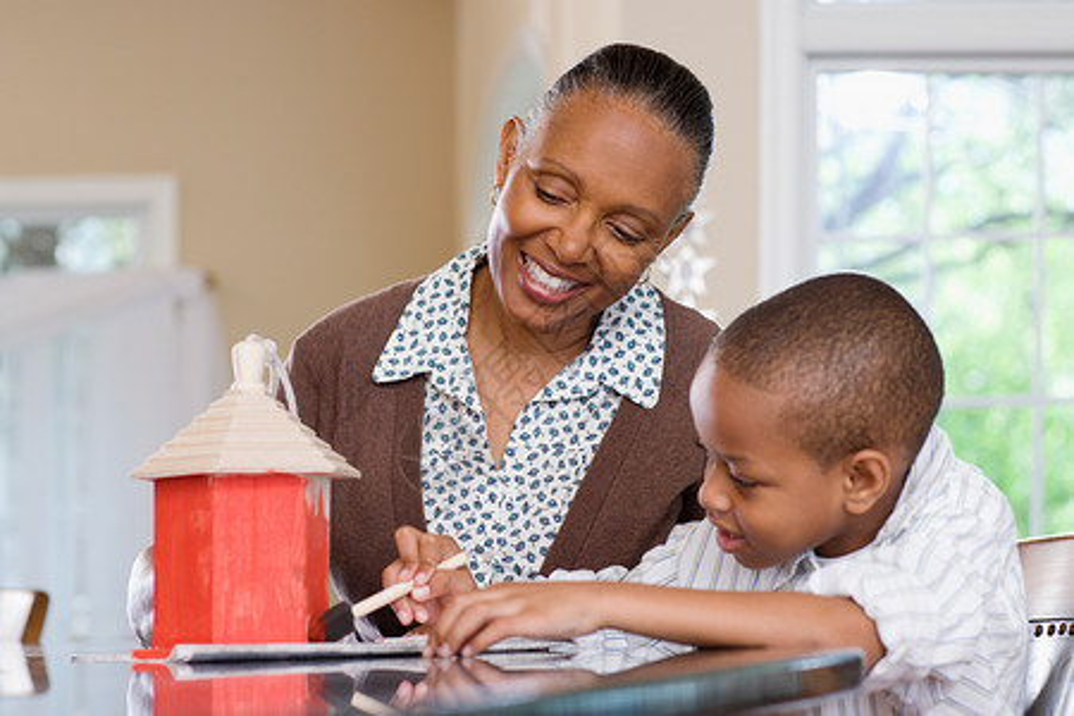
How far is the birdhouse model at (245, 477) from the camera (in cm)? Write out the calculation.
Endpoints: (249, 336), (249, 643)
True size ≈ 19.0 cm
Size in the image = 643 - 336 = 307 px
Focal length ≈ 2350 px
Depth = focal length * true size / size in the image = 2350 * 19.0 / 307 = 145.4 cm
